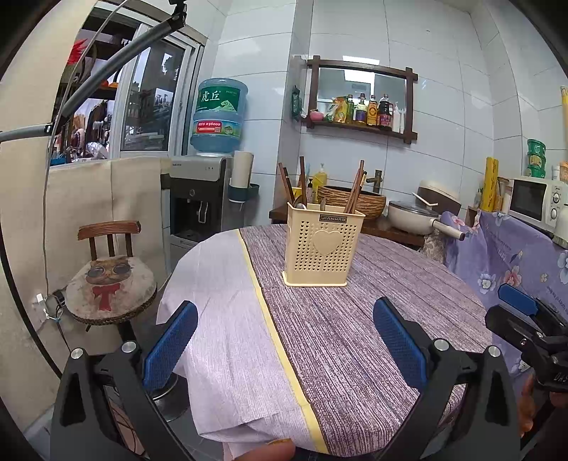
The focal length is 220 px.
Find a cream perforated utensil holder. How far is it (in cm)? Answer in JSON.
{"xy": [320, 239], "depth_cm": 39.0}
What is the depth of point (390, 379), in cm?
20.8
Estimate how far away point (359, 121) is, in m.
1.15
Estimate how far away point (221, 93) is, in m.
0.81
